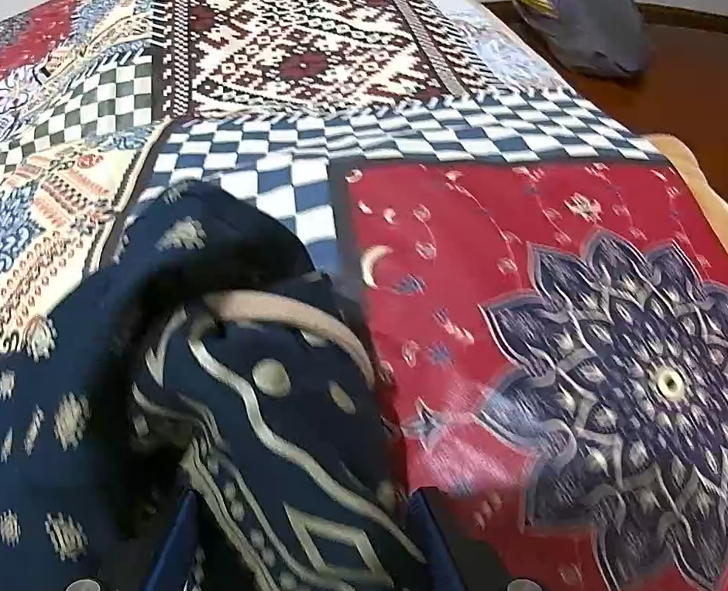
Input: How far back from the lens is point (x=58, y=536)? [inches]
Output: 3.5 inches
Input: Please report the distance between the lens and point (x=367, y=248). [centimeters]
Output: 16.4 centimeters
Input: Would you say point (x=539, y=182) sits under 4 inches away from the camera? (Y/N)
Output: N
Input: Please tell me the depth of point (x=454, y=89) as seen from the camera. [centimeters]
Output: 28.5 centimeters
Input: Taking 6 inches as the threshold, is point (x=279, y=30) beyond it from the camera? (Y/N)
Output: Y
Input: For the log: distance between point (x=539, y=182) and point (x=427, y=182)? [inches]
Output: 1.8 inches
